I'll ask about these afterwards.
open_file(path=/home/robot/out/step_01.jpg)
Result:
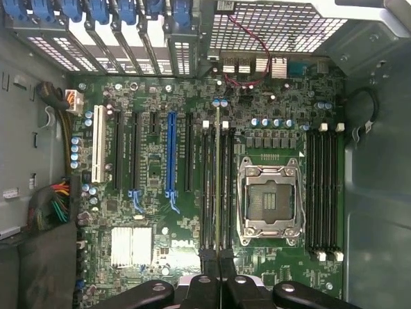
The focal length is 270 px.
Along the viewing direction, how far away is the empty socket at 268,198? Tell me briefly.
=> The camera is 32.0 centimetres from the empty socket at 268,198.
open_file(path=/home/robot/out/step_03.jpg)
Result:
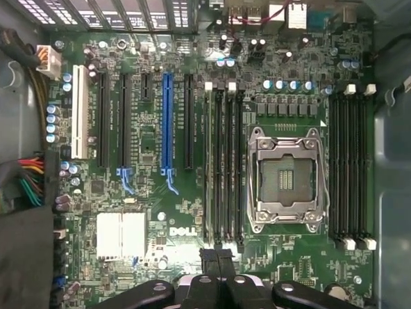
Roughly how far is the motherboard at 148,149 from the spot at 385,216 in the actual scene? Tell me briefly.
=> Looks like 23.8 centimetres.
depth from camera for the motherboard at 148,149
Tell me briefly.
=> Roughly 26.4 centimetres from the viewpoint.
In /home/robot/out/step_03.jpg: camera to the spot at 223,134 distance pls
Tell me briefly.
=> Depth: 26.6 centimetres.
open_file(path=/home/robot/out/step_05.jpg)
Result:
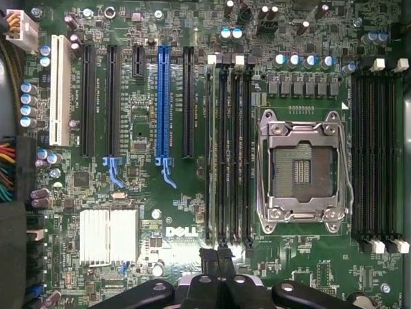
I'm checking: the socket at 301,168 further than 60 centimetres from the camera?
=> No
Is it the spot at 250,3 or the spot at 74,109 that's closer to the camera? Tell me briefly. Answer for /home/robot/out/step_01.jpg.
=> the spot at 250,3
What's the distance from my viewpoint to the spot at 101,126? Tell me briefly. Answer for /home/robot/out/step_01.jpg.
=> Depth: 30.3 centimetres.
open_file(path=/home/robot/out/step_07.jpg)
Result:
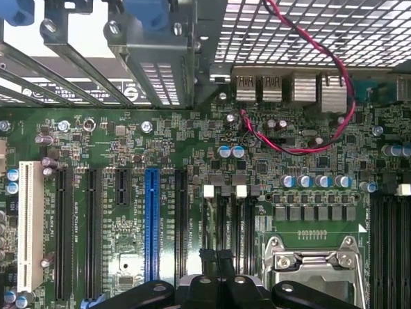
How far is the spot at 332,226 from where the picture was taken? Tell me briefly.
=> Roughly 20.0 centimetres.
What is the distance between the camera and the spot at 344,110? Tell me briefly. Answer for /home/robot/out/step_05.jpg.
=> 23.4 centimetres.
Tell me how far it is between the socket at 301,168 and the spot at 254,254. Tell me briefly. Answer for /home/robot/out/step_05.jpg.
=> It's about 8.2 centimetres.
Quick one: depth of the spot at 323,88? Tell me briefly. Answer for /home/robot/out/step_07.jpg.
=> Approximately 17.2 centimetres.
